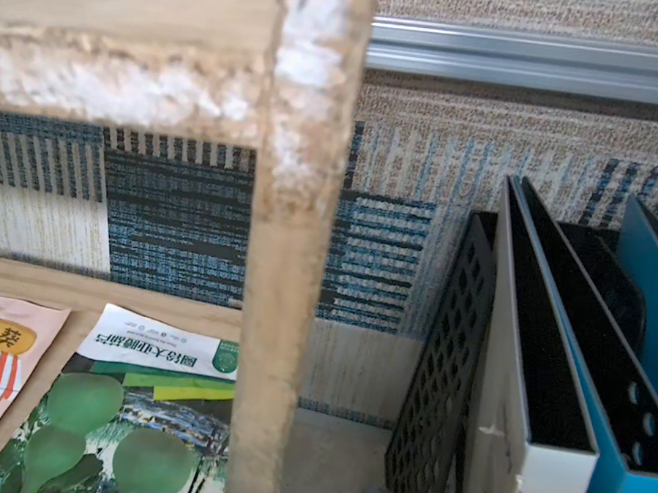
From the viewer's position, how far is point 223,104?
0.256 ft

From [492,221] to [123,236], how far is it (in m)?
0.363

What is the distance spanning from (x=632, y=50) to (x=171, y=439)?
375mm

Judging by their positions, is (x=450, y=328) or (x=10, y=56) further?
(x=450, y=328)

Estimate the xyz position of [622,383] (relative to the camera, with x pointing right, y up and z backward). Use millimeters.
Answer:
(116, -53, -238)

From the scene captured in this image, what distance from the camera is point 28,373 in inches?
10.46

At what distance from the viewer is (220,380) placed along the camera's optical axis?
0.985 feet

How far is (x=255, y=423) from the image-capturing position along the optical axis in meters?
0.115

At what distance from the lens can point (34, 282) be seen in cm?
33.2

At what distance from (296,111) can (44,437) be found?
0.246 metres

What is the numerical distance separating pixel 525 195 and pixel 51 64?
1.138ft

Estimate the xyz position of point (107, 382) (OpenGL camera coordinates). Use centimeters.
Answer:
(-13.4, -7.7, -27.7)

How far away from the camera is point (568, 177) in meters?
0.459

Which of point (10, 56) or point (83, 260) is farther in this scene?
point (83, 260)

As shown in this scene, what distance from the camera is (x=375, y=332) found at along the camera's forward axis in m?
0.549

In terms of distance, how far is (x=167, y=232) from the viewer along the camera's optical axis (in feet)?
1.682

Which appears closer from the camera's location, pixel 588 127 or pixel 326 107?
pixel 326 107
